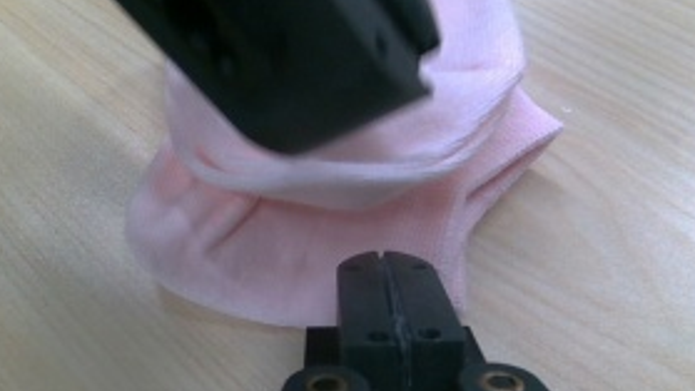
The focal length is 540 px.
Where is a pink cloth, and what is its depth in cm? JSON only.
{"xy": [250, 217], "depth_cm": 11.4}
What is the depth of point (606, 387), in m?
0.11
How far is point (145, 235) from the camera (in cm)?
11.5
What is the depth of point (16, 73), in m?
0.16
